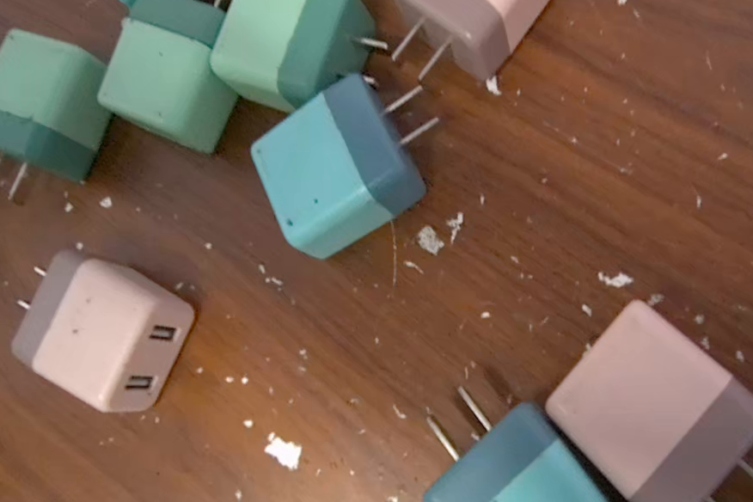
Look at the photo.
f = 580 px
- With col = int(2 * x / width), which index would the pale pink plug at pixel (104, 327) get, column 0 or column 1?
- Column 0.
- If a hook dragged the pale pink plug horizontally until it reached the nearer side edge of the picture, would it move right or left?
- Left.
